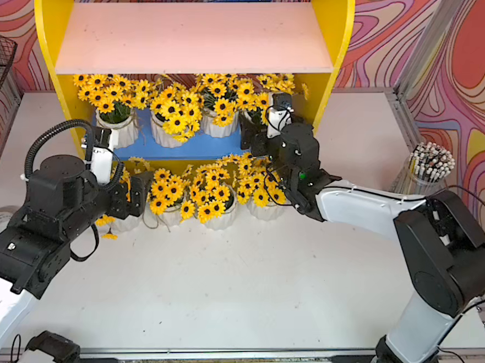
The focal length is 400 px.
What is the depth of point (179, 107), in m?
0.811
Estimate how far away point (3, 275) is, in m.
0.470
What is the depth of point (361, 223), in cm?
59.8
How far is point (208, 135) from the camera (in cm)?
93.2
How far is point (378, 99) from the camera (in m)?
1.234
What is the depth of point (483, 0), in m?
0.948
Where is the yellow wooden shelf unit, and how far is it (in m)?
(151, 81), 0.904 m
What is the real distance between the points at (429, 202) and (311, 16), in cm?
42.2
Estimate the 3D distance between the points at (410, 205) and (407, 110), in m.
0.821
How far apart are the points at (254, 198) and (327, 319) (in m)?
0.283
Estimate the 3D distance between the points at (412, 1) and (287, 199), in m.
0.691
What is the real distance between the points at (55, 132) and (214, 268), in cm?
55.3
